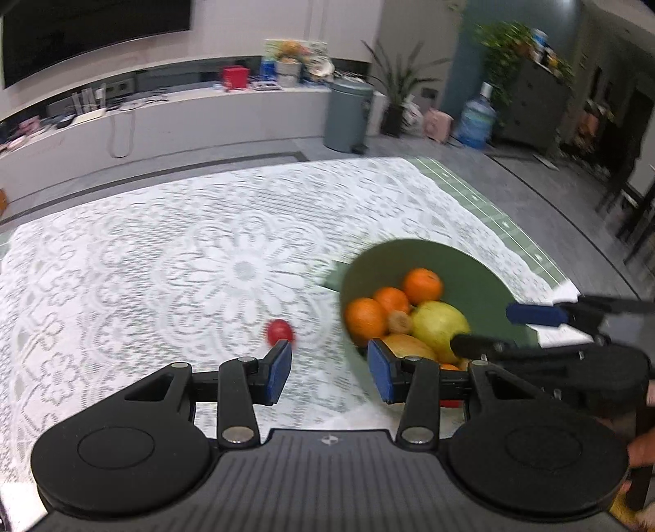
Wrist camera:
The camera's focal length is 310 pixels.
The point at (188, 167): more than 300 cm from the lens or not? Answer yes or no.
No
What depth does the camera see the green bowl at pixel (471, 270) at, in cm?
32.8 cm, roughly.
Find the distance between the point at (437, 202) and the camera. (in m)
0.570 m.
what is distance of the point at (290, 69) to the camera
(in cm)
152.7 cm.
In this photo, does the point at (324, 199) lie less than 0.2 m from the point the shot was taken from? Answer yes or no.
No
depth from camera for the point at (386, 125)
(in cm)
196.6 cm, roughly.
